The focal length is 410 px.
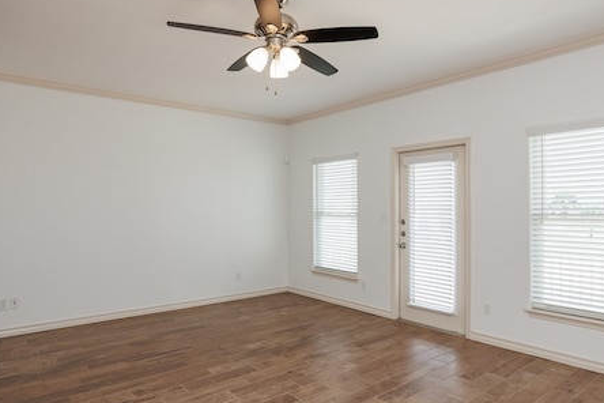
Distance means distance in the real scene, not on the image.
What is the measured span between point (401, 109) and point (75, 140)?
3986mm

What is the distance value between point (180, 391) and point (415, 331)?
8.65ft

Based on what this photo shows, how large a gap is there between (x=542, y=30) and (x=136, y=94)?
4.58m

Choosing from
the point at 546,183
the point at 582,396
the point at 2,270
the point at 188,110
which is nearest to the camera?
the point at 582,396

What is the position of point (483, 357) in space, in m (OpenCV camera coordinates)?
(1.70, 1.46, 3.75)

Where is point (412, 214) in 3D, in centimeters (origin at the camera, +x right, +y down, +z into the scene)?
(137, 16, 499)

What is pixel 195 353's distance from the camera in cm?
403

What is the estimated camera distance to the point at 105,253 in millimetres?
5221

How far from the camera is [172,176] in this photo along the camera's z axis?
5769 mm

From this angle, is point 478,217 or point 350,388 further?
point 478,217

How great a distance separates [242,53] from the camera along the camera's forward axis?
3.93 meters

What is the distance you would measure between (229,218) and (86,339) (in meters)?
2.50

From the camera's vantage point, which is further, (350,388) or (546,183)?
(546,183)

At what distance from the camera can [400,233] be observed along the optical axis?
5.11 m

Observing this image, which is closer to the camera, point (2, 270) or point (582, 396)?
point (582, 396)

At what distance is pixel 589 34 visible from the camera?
3.37 meters

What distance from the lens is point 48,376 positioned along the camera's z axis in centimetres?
352

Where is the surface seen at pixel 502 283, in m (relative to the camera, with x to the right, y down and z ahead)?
(2.02, 0.83, 4.03)

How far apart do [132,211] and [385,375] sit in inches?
149

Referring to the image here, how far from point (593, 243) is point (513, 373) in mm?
1319

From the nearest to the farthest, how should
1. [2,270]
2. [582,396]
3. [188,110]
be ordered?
1. [582,396]
2. [2,270]
3. [188,110]

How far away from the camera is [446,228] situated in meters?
4.58

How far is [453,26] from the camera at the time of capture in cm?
329
